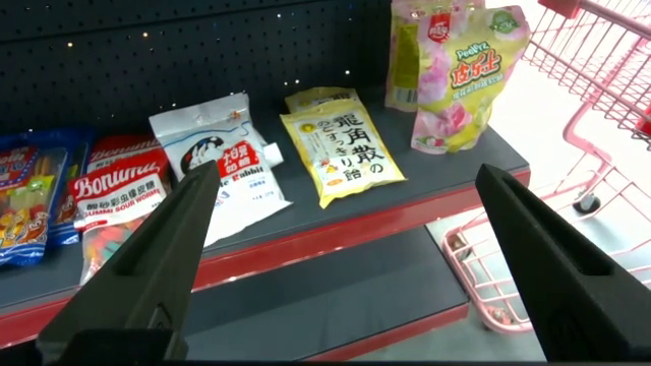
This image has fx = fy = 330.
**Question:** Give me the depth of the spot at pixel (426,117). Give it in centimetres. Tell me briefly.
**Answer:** The distance between the lens and the spot at pixel (426,117) is 49.2 cm.

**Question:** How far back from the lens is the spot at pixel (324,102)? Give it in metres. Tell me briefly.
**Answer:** Measured from the camera, the spot at pixel (324,102) is 0.580 m away.

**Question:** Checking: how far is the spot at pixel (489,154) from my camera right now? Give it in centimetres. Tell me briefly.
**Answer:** The z-distance from the camera to the spot at pixel (489,154) is 53.1 cm.

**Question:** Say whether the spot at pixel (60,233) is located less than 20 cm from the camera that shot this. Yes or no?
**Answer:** No

